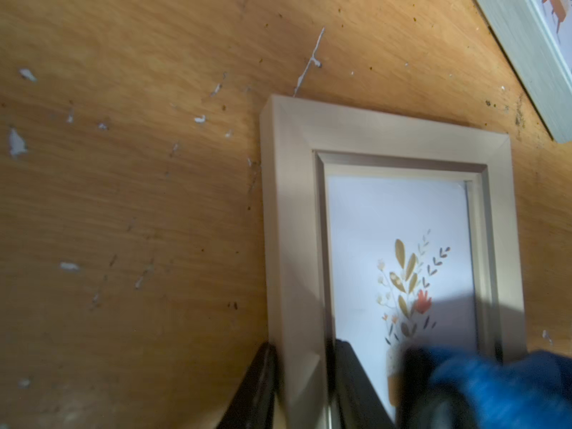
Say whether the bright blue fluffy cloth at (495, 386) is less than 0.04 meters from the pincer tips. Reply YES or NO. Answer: NO
